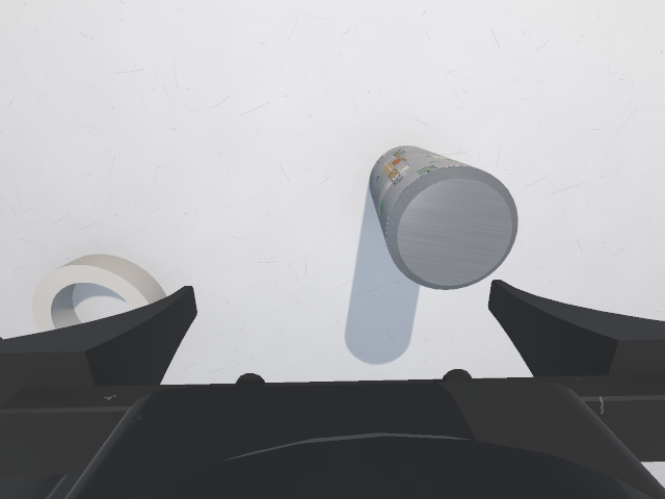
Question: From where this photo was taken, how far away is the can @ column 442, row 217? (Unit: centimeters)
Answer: 13.5 cm.

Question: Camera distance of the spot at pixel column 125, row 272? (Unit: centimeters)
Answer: 28.2 cm.

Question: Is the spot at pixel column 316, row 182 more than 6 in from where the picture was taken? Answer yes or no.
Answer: Yes.

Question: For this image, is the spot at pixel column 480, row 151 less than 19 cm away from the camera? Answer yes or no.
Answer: No.

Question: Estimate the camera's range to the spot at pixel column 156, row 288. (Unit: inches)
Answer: 11.7 in.

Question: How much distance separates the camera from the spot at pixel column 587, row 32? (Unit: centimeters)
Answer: 22.5 cm.

